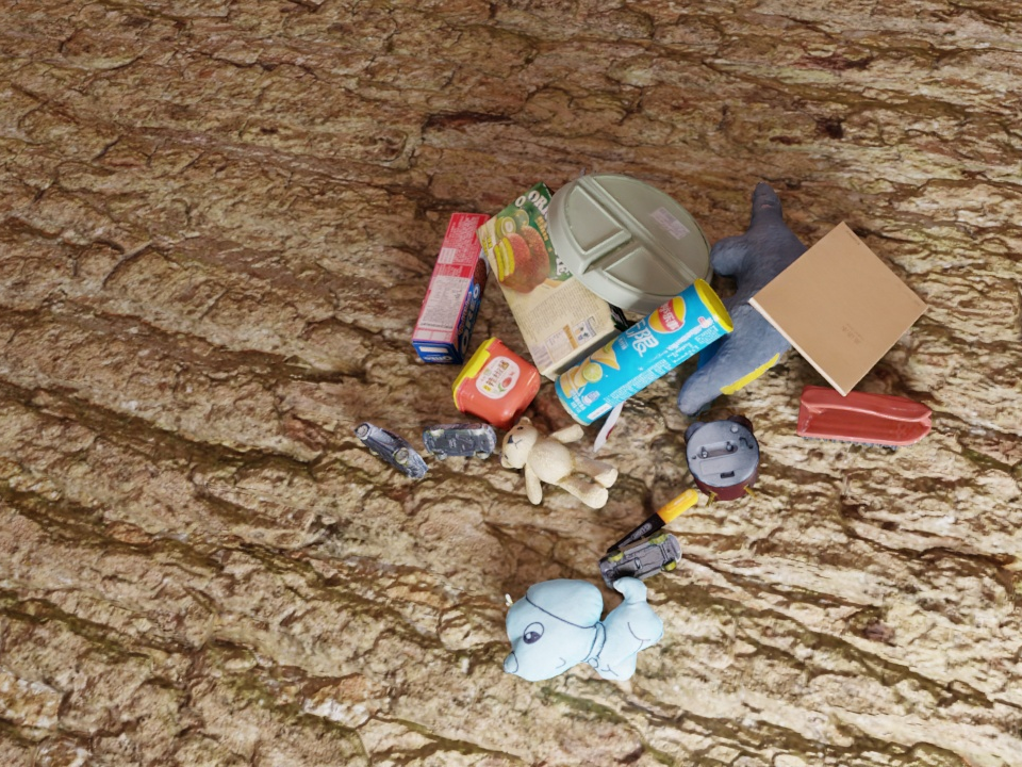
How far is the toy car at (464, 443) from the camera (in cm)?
117.1
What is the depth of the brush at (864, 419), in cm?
109.3
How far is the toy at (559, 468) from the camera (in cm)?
112.1
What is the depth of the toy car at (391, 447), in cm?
117.3
